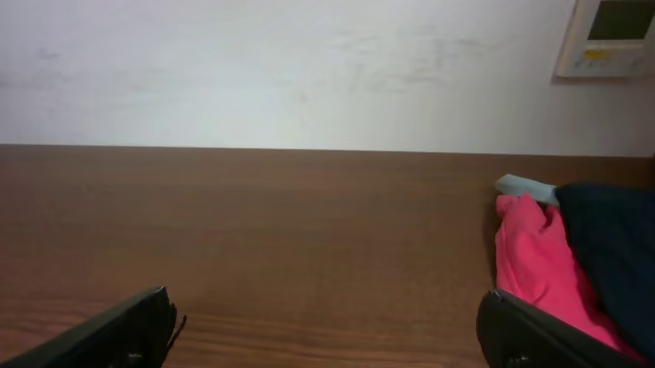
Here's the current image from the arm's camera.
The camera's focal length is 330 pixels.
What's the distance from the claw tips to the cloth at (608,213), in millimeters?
Around 380 mm
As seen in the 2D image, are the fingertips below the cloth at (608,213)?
Yes
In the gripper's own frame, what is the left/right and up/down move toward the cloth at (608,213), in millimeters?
Right: 290 mm / down: 97 mm
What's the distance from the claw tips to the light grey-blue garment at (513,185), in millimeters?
Around 424 mm
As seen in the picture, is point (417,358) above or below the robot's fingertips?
Below
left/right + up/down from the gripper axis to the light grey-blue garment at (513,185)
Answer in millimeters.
Right: 247 mm / down: 113 mm
